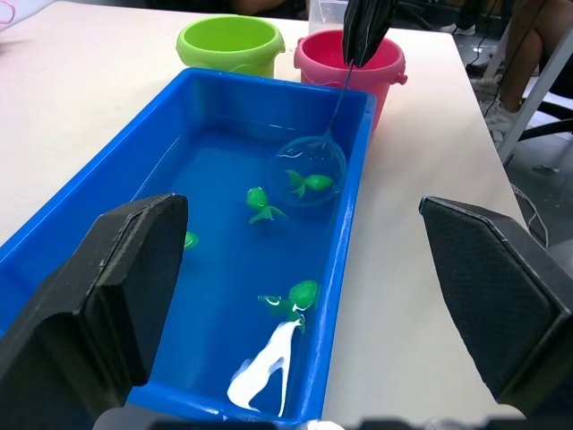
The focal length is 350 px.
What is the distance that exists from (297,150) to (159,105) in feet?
0.426

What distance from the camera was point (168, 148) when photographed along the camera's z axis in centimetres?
32.3

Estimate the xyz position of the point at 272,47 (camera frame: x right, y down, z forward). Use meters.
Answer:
(-0.013, -0.170, 0.356)

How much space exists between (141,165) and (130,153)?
0.059 ft

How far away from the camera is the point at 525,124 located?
3.507 ft

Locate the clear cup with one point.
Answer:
(327, 10)

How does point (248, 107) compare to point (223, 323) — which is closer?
point (223, 323)

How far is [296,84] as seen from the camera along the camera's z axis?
12.55 inches

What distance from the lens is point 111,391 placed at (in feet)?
0.211

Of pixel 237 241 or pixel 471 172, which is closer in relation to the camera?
pixel 237 241

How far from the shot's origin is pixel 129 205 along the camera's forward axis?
0.078m

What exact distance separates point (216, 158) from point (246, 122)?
0.154 feet

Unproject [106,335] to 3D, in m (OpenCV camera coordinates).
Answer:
(-0.031, 0.021, 0.059)

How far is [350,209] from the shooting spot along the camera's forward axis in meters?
0.219

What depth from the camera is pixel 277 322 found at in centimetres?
22.1

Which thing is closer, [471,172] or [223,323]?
[223,323]

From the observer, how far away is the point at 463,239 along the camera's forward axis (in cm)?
7.8

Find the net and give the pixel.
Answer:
(309, 170)

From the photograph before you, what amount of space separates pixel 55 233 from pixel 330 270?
6.73 inches
